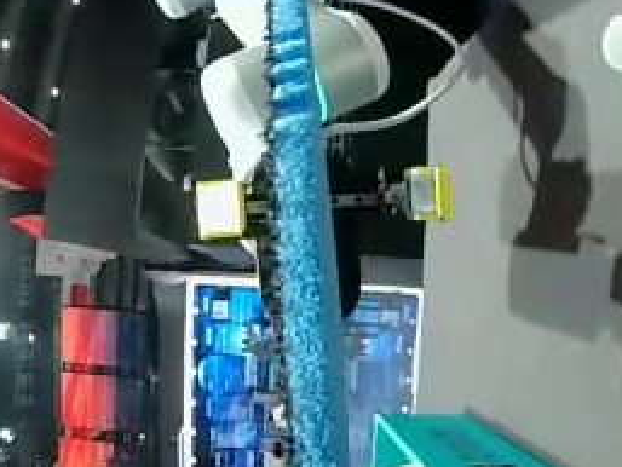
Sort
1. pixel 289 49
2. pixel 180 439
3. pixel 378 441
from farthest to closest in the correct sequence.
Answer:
pixel 180 439 → pixel 378 441 → pixel 289 49

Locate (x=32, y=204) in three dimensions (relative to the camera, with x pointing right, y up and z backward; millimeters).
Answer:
(-3268, 418, -5392)

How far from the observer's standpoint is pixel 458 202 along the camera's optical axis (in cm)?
81.9

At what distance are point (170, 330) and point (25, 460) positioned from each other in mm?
2758

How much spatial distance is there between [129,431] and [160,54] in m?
5.134

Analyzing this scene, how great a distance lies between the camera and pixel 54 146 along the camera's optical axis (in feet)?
7.793

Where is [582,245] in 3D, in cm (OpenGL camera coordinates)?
(26.7, -0.7, -45.8)

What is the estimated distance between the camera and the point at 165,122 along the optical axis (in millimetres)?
2788

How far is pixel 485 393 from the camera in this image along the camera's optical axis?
646 millimetres

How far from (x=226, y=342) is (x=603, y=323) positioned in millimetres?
6412

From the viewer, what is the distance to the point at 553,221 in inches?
20.33

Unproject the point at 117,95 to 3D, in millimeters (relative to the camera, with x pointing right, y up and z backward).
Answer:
(-1020, 740, -2501)

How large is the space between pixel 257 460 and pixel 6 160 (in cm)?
476.8

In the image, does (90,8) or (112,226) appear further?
(90,8)

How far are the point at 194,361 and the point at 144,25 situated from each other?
15.574ft

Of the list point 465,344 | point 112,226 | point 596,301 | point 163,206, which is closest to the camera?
point 596,301

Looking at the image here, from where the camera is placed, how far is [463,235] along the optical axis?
2.578 feet

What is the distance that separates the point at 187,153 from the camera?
279.1cm

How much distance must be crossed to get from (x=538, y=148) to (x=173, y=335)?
21.051 feet

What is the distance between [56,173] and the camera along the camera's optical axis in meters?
2.343

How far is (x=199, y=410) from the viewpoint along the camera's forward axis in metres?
6.282

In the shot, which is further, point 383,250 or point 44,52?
point 44,52

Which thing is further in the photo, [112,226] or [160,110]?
[160,110]
